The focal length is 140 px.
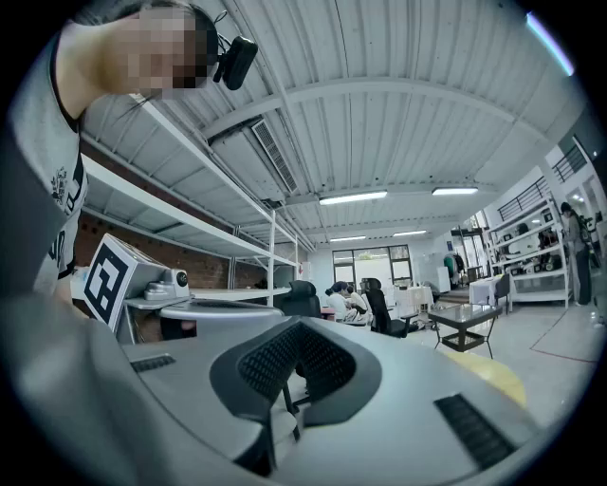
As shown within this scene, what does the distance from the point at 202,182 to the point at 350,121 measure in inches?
62.38

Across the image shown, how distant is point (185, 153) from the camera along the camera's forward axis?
600 millimetres

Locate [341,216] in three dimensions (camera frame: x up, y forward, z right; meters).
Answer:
(0.644, 3.524, 0.994)

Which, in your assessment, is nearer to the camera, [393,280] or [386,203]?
[386,203]

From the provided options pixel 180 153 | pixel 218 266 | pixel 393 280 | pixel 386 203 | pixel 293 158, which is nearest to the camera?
pixel 180 153

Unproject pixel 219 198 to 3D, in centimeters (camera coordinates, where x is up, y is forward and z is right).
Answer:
(37.0, 109.5, -70.6)

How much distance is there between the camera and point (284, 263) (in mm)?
1957

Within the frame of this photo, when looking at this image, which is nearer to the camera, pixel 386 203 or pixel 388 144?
pixel 388 144

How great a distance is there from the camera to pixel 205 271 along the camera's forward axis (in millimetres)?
1256

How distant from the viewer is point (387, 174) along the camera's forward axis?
78.46 inches

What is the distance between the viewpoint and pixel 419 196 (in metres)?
2.494

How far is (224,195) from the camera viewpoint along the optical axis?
1.050 m

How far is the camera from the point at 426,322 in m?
1.928

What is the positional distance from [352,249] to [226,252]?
398.1 centimetres

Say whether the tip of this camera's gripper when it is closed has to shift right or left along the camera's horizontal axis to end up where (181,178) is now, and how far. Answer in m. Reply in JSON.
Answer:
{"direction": "left", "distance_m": 0.861}

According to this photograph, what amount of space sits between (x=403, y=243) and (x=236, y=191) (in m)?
5.152

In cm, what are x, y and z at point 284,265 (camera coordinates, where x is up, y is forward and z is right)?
(-38.0, 233.8, -30.6)

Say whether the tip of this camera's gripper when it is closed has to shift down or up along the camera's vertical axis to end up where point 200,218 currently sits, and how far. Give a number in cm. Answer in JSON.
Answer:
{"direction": "up", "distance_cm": 28.6}

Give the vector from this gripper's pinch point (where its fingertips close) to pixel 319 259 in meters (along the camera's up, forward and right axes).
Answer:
(-0.498, 4.415, 0.534)

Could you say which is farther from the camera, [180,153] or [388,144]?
[388,144]

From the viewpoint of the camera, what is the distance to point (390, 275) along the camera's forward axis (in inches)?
164.08

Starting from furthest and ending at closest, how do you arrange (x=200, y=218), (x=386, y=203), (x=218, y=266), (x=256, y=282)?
(x=386, y=203)
(x=256, y=282)
(x=218, y=266)
(x=200, y=218)

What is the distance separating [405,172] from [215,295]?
9.552 ft

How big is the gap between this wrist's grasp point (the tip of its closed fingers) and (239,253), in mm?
1373

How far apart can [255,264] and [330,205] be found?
76.19 inches

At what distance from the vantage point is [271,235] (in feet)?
4.984

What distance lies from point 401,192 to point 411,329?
2173 mm
